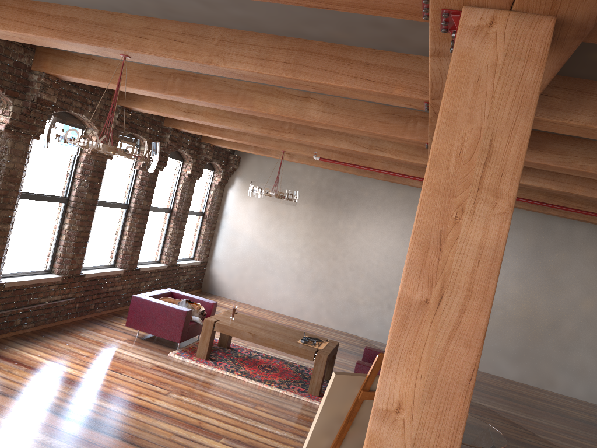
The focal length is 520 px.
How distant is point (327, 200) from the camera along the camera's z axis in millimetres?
11030

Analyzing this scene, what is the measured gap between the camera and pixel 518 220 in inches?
397

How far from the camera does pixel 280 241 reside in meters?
11.2

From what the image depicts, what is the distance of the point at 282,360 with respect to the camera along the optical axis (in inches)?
304

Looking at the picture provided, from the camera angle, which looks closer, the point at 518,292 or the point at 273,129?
the point at 273,129

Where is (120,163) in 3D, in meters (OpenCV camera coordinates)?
(-1.23, -0.25, 3.58)

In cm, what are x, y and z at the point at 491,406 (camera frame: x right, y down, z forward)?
(297, 316, 793)

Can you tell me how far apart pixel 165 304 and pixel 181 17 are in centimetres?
461

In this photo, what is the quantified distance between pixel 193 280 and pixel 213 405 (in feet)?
18.5

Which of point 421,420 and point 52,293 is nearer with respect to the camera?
point 421,420

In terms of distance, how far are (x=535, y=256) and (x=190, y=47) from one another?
8588 mm

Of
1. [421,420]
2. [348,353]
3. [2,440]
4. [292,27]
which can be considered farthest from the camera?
[348,353]

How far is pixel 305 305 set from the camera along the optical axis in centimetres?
1099

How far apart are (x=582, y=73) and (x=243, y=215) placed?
9.09 meters

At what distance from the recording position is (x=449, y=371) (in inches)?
64.7

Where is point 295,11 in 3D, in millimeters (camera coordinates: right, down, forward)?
(-15, -1075, 2943)

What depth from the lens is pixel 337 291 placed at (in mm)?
10838

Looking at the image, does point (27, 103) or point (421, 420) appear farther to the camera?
point (27, 103)

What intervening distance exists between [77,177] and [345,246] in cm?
570

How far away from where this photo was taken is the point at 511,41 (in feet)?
5.48

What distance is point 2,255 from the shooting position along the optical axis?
5.90m

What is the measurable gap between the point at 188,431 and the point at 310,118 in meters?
3.19

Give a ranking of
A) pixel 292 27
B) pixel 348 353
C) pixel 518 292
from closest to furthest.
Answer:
pixel 292 27 → pixel 348 353 → pixel 518 292
